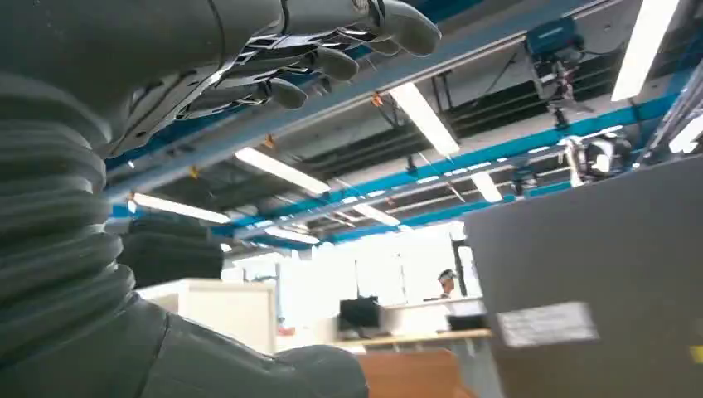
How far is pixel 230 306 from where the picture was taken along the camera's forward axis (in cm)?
61.6

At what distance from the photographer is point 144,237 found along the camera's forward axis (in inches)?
27.90

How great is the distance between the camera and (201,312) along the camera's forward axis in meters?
0.58
